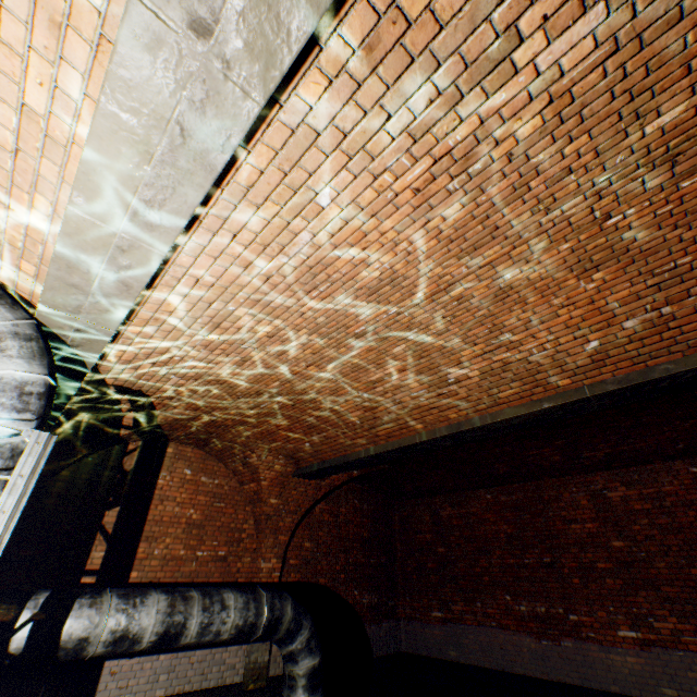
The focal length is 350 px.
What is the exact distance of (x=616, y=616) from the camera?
6.72 metres

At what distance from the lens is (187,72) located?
1.49 m

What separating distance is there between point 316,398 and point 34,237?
12.3 ft

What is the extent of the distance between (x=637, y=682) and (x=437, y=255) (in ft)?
28.6

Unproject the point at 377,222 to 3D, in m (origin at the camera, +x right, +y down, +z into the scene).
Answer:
(0.21, -0.93, 2.57)

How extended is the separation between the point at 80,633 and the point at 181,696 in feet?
12.3

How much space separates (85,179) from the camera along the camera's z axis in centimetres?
191

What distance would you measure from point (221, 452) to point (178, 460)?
87 cm

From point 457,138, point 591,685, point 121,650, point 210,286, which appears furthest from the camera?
point 591,685

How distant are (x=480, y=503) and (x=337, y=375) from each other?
7.06 metres

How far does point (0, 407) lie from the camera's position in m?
2.52

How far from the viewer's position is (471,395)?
15.6ft

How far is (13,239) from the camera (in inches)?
99.7

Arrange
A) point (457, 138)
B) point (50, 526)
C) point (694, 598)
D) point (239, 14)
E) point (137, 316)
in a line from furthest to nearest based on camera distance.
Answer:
point (694, 598) → point (50, 526) → point (137, 316) → point (457, 138) → point (239, 14)

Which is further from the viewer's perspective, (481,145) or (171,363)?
(171,363)

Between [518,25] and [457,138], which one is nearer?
[518,25]

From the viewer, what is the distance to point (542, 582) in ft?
25.5

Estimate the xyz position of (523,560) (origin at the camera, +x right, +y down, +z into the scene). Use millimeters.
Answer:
(4114, 4986, 8203)

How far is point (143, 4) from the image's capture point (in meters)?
1.32

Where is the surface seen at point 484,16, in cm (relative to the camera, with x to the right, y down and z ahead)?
(60, -146, 153)

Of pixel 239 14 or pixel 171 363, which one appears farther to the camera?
pixel 171 363

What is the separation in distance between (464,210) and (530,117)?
675 mm

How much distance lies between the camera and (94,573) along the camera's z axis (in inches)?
229
